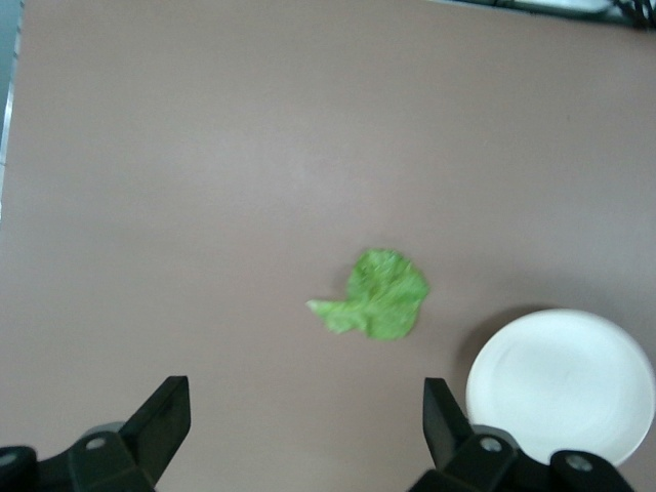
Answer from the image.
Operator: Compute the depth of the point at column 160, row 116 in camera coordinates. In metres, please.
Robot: Around 0.607m
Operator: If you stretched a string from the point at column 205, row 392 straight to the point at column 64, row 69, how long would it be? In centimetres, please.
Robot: Around 56.2cm
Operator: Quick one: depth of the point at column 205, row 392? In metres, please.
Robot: Around 0.628m
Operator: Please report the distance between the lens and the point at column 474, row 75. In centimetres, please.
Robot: Around 53.1cm
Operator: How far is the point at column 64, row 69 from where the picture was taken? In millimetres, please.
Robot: Around 629mm
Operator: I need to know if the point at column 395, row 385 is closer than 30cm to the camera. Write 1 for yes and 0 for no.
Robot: 0
